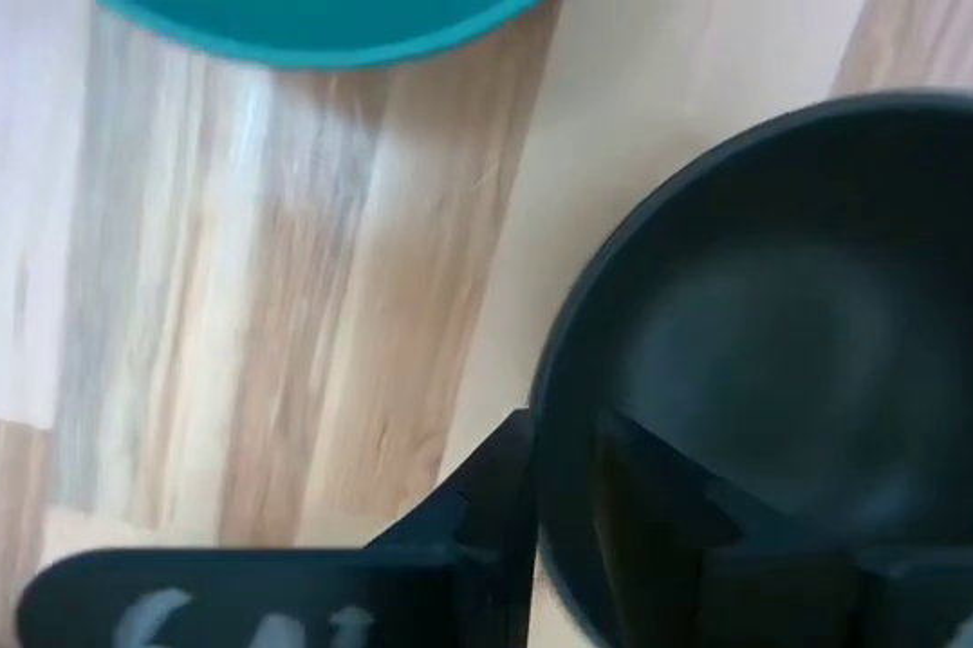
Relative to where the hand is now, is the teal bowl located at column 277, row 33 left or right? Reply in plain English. To line up with the teal bowl located at column 277, row 33, the gripper must shift left.
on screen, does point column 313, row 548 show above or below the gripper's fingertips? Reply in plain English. In the photo, point column 313, row 548 is below the gripper's fingertips.
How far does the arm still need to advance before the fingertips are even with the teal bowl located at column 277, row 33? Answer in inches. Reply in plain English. The forward distance from the fingertips along the approach axis to the teal bowl located at column 277, row 33 is 1.4 inches.
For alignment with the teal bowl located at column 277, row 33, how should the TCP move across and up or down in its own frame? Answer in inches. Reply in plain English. The alignment correction needed for the teal bowl located at column 277, row 33 in gripper coordinates is 2.3 inches left and 2.8 inches up.
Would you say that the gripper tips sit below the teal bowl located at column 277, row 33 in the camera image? Yes.
